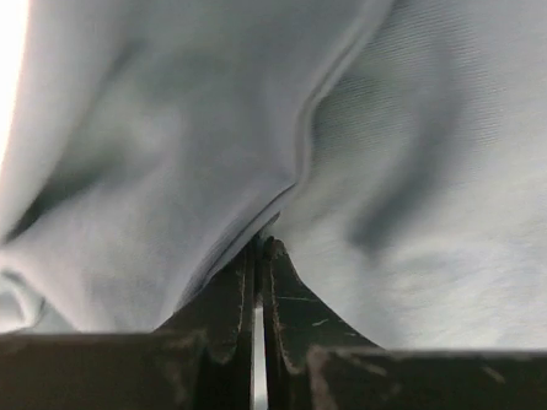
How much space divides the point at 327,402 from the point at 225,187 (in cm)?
12.7

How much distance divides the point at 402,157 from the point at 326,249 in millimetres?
43

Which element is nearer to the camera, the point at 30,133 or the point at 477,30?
the point at 477,30

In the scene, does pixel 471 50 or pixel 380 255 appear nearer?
pixel 471 50

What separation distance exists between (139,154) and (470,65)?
0.104 meters

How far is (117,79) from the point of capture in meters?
0.148

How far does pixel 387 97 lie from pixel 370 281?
0.220 ft

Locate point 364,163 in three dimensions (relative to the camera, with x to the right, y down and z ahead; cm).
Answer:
(2.7, -1.2, 14.2)

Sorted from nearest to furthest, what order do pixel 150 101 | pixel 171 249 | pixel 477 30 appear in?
1. pixel 477 30
2. pixel 150 101
3. pixel 171 249

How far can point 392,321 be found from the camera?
0.574 ft

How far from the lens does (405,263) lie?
0.523 ft

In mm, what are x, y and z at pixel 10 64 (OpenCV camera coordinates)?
(-90, -48, 158)

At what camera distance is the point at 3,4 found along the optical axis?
0.475 ft

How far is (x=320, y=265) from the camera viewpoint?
0.551 feet

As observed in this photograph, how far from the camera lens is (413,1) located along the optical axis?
0.114 meters

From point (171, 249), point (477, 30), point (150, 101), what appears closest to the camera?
point (477, 30)

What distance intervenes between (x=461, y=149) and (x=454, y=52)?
0.027 m

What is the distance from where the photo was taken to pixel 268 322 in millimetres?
85

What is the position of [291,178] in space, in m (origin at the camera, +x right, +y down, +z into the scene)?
(0.006, -0.008, 0.150)

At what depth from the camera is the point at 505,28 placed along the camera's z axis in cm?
11.2

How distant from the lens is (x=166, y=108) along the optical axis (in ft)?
0.489

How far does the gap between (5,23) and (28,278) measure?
106mm

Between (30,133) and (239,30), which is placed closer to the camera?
(239,30)
